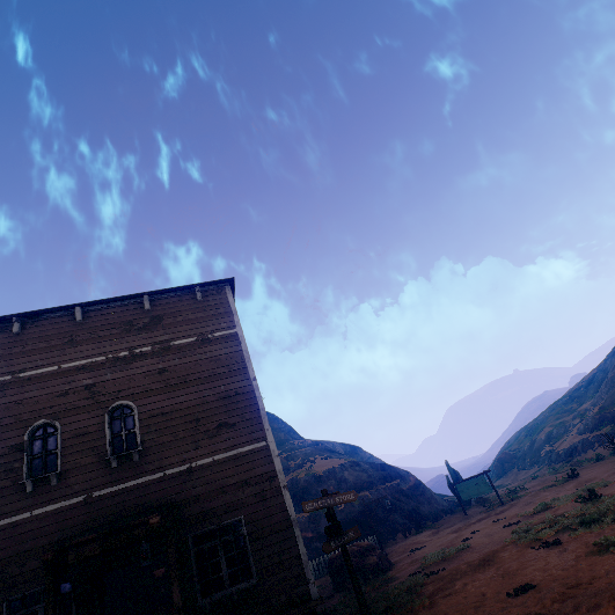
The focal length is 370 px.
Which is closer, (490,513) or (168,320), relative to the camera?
(168,320)

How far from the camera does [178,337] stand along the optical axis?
1237 cm

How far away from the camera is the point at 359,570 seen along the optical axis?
50.4 feet

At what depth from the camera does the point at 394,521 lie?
84.1ft

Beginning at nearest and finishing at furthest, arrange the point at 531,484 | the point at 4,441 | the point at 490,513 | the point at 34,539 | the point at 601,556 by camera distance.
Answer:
the point at 601,556
the point at 34,539
the point at 4,441
the point at 490,513
the point at 531,484

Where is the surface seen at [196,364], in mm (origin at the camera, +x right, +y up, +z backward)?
(-3634, -1875, -11924)

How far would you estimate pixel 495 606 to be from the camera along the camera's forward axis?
7453mm

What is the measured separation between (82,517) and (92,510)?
24 cm

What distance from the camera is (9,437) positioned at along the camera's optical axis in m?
9.89

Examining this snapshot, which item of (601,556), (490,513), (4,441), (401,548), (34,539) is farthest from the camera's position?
(490,513)

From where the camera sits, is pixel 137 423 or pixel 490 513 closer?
pixel 137 423

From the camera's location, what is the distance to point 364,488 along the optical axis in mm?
31004

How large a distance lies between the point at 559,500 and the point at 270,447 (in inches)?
549

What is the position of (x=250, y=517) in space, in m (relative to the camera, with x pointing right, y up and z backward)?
(-1.53, -5.60, -9.63)

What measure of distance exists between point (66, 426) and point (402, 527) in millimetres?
23164

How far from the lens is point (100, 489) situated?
9.50 meters

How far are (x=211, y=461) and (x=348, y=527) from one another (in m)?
19.2

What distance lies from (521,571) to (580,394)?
57.1 metres

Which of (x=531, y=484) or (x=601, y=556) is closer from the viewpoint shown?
(x=601, y=556)

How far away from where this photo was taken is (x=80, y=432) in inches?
402

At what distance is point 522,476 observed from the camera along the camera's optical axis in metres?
43.6

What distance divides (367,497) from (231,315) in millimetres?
21955

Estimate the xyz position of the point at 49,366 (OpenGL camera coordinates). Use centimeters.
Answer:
(-791, -183, -1117)
